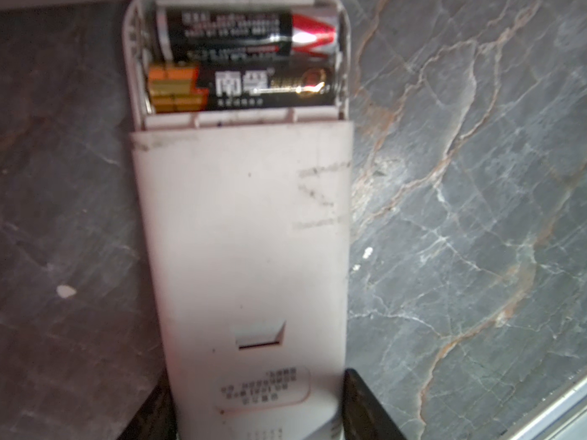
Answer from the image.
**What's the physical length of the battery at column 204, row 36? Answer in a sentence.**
It's 1.6 in long.

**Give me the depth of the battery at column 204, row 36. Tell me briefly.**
Somewhere near 2.5 in.

